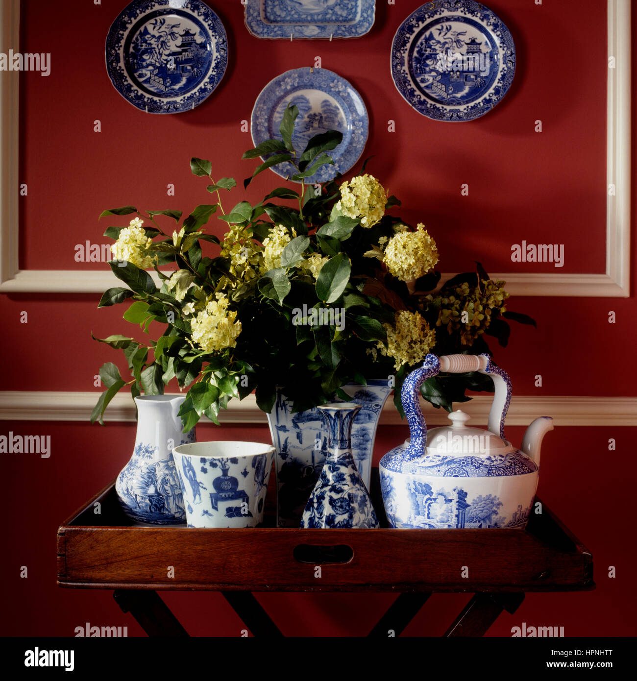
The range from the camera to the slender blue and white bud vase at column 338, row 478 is 1.21 meters.
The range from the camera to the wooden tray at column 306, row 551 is 1.23 meters.
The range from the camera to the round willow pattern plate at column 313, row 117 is 1.59 meters.
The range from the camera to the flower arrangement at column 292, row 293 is 1.19 meters.
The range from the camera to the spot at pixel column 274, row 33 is 1.59 meters.
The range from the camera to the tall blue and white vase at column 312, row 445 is 1.31 meters.
